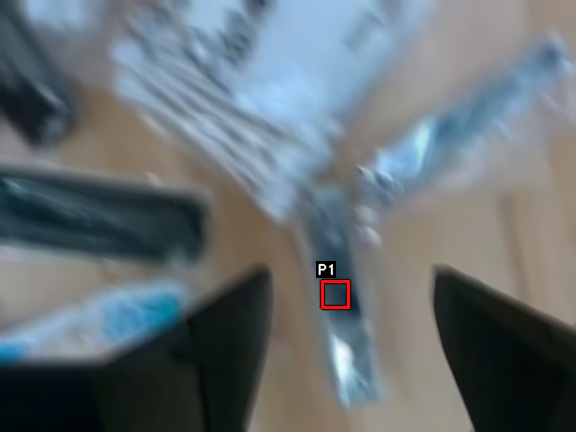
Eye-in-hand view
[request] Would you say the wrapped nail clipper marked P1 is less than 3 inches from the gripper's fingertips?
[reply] yes
